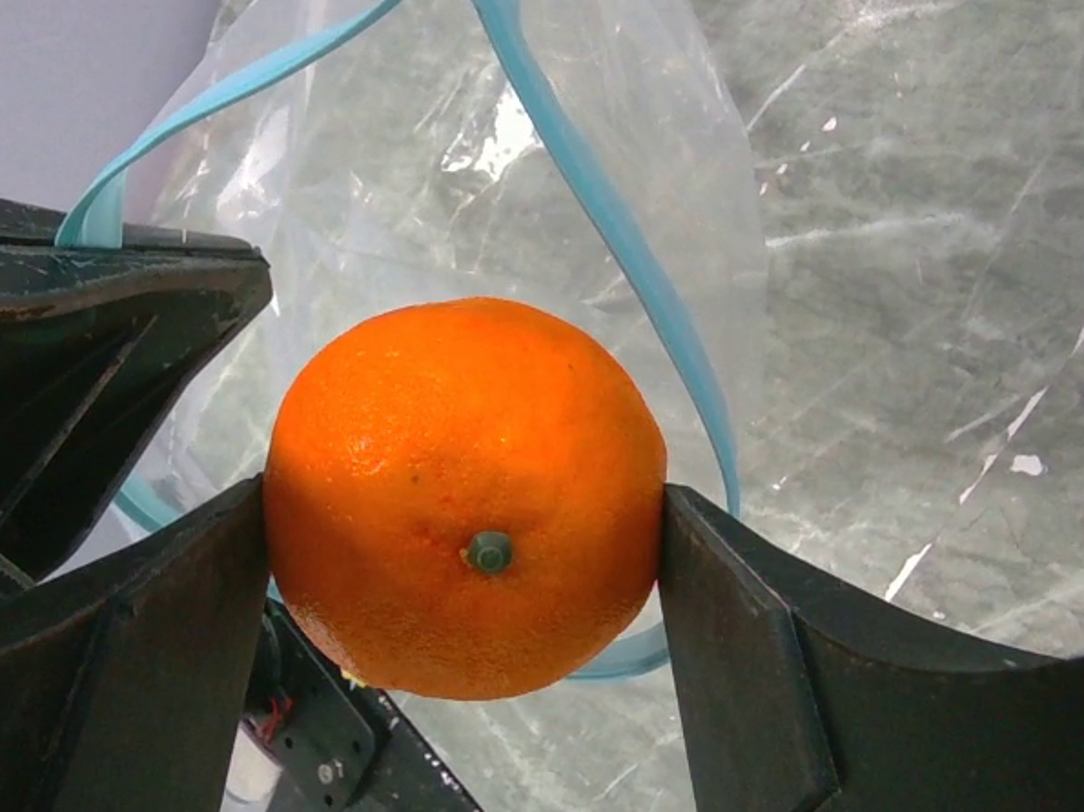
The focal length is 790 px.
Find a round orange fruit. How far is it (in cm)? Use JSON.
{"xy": [467, 457], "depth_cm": 11.9}
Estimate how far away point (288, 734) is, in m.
0.435
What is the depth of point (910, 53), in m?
0.257
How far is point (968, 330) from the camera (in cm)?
24.5
